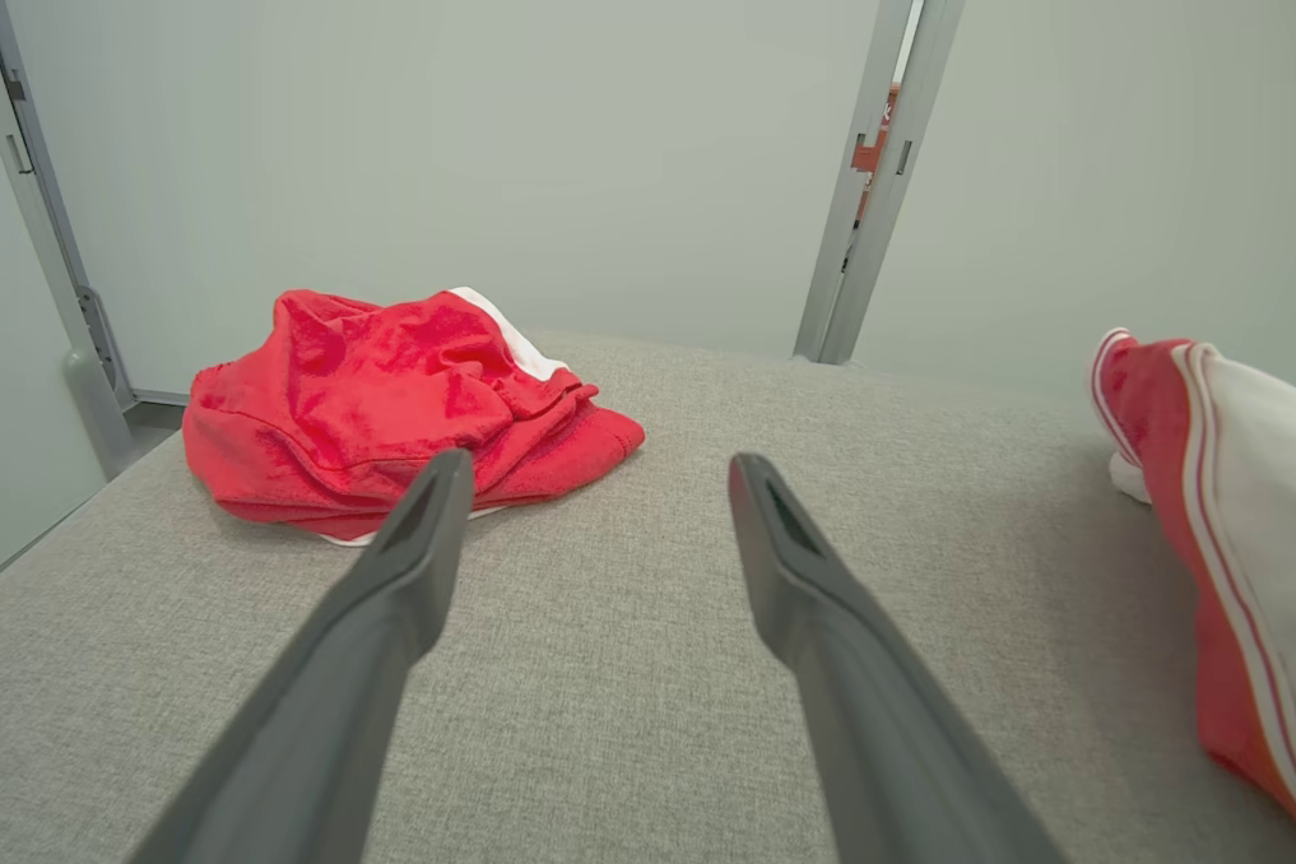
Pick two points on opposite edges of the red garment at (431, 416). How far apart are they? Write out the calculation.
Real size ≈ 20.8 cm
Endpoints: (185, 414), (628, 418)
Size in the image = √((628 − 185)² + (418 − 414)²) = 443 px
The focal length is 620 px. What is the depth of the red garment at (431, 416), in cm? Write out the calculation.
Distance = focal length × real size ÷ size in the image = 620 × 20.8 ÷ 443 = 29.1 cm
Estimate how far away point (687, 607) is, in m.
0.246
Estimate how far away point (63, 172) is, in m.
0.764
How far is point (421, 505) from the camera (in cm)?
9.2
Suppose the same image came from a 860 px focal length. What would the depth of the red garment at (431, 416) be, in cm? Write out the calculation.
Distance = focal length × real size ÷ size in the image = 860 × 20.8 ÷ 443 = 40.4 cm
